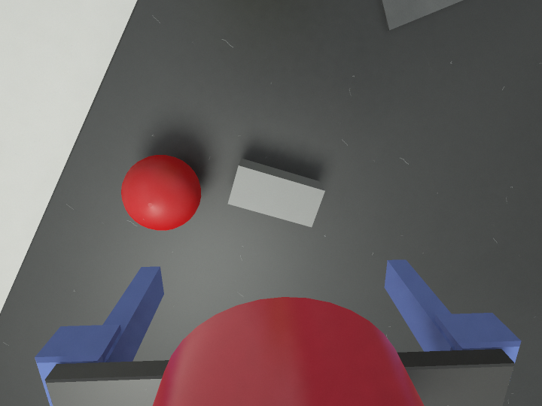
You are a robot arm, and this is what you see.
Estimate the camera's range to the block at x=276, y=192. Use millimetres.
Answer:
250 millimetres
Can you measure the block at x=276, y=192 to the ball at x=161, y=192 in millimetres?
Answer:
83 millimetres
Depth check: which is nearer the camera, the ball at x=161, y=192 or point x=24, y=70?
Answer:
the ball at x=161, y=192
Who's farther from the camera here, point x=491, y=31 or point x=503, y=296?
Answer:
point x=503, y=296
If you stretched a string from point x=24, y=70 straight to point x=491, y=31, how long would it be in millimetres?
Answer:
1223 millimetres
